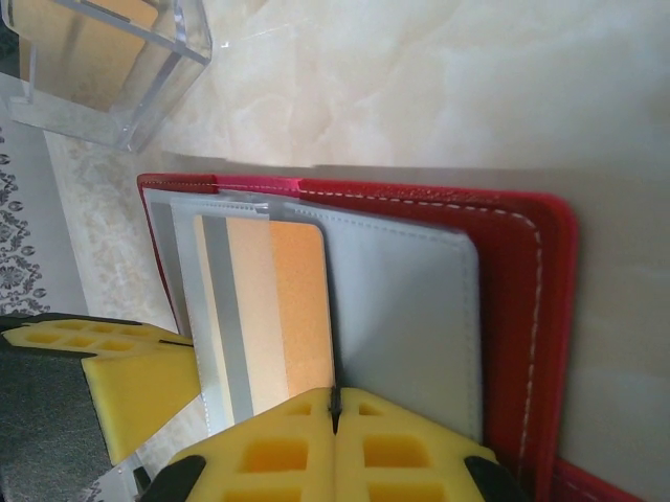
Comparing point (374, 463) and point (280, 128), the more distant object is point (280, 128).
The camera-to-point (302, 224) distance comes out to 8.7 cm.
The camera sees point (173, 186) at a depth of 14.3 cm.
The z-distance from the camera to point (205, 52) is 12.2 cm.
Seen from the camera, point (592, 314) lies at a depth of 5.6 cm.
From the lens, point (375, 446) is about 7.1 cm away.
